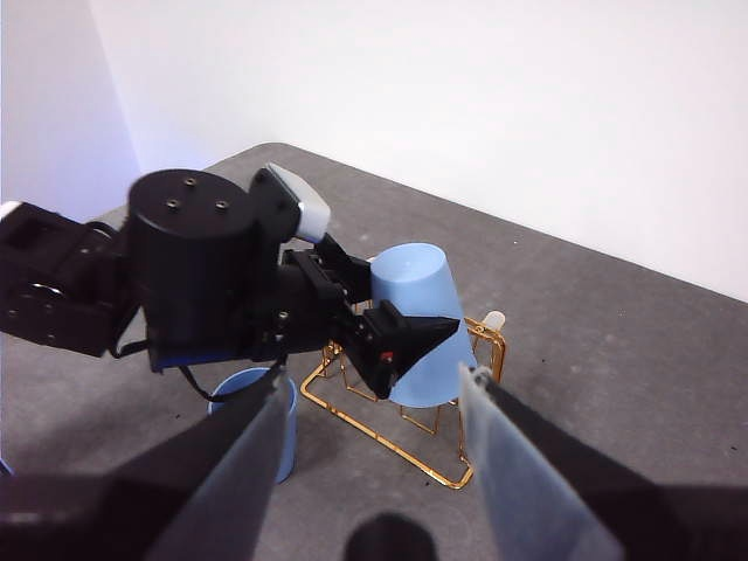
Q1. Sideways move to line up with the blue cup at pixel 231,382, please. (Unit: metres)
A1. Just about 0.150m to the left.

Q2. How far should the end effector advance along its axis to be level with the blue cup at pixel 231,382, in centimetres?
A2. Approx. 33.8cm.

